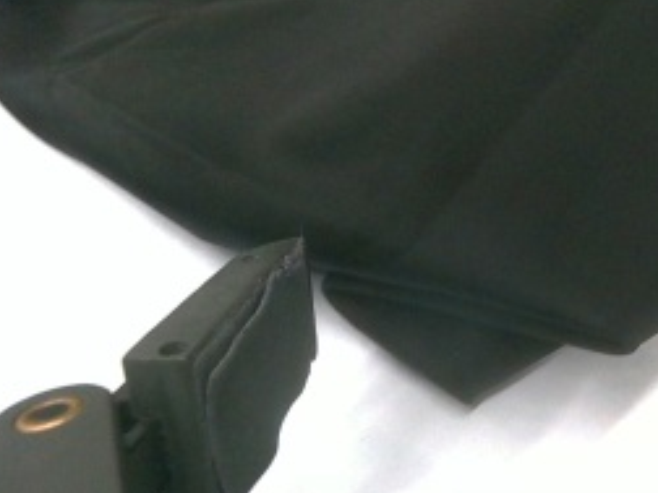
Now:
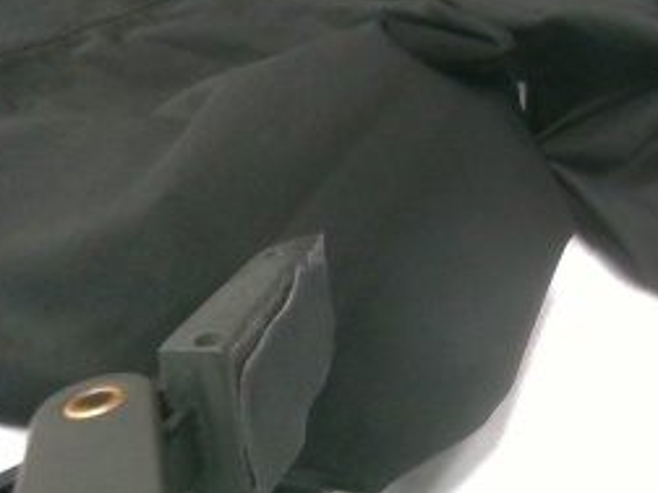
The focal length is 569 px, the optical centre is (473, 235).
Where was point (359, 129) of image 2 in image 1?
[618, 0]
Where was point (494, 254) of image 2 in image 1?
out of view
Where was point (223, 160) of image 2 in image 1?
[486, 19]
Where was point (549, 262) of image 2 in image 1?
out of view
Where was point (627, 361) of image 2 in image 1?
out of view
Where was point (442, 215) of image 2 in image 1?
out of view
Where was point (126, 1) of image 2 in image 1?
out of view
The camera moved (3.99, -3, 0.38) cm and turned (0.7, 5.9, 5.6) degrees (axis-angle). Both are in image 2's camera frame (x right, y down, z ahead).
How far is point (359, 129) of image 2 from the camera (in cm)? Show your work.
Same point in image 1: (618, 0)
Lens distortion: small
Without the rotation = (618, 0) rotated by (-0.7, -5.9, -5.6) degrees = (534, 2)
Disparity in x = 534 - 359 = 175 px
Pixels from centre = 534 - 473 = 61 px
Depth = (focal length * move right - pixels from centre * move ahead) / disparity = (569 * 3.99 - 61 * 0.38) / 175 = (2270.31 - 23.18) / 175 = 2247.13 / 175 = 12.8 cm
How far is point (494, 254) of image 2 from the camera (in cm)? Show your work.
Same point in image 1: out of view, so can't triangulate
Depth: about 14.1 cm
